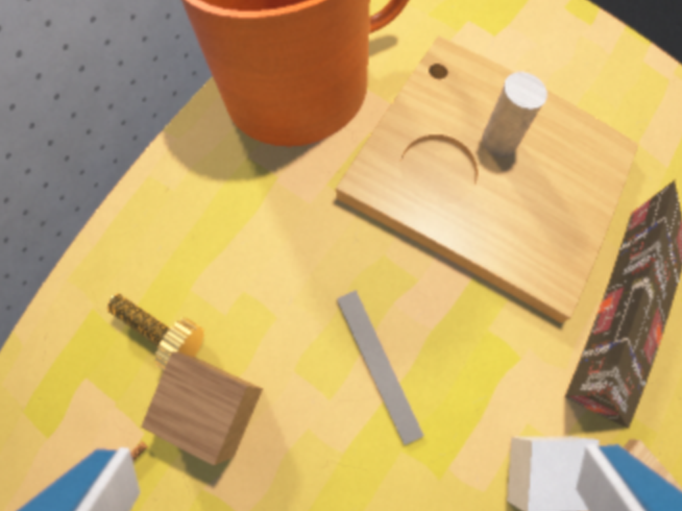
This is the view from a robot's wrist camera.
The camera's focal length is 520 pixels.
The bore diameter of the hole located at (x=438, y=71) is 1.2 cm.
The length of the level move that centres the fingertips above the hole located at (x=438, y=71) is 20.6 cm.
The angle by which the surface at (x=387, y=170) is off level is 0 degrees.
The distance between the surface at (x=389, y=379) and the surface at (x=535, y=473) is 8.4 cm.
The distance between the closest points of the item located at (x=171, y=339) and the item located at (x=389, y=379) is 6.9 cm.
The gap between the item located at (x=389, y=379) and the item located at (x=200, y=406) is 5.2 cm.
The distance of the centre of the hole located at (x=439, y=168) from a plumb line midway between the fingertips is 14.3 cm.
